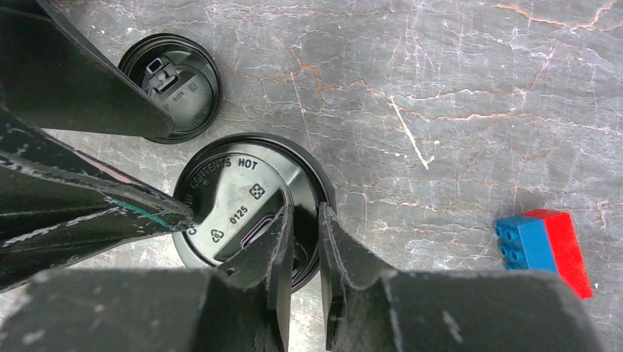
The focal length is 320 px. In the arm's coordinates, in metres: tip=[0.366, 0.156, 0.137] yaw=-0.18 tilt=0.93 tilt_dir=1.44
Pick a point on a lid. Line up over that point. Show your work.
Lid: pixel (167, 64)
Where the gripper would land: (306, 212)
Offset right in the image: about -0.133 m
Offset up in the image: about 0.123 m
Image right, in the arm's axes = (cos(yaw), sin(yaw)) = (cos(-0.18), sin(-0.18)) = (0.984, -0.179)
Image up, in the arm's axes = (-sin(yaw), cos(yaw)) = (0.179, 0.984)
Move = offset right * image right + offset up * image up = -0.133 * (0.984, -0.179) + 0.123 * (0.179, 0.984) = (-0.109, 0.145) m
Goal = tip + move = (0.366, 0.156) + (-0.109, 0.145) = (0.257, 0.301) m
Distance to move = sqrt((-0.109)^2 + 0.145^2) = 0.181 m
Lined up before the move (within 0.02 m)? 0.181 >= 0.02, so no
